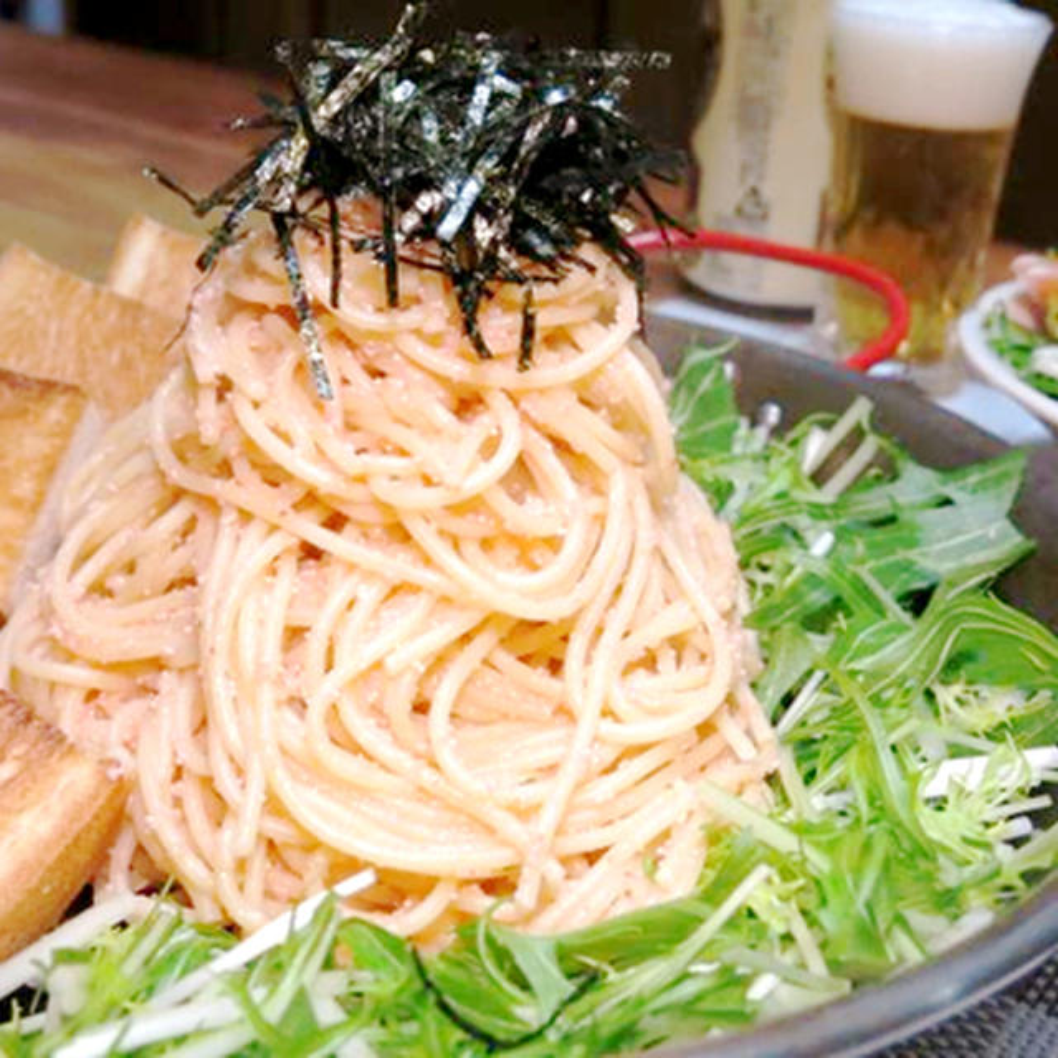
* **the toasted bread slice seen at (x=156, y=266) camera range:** 70cm
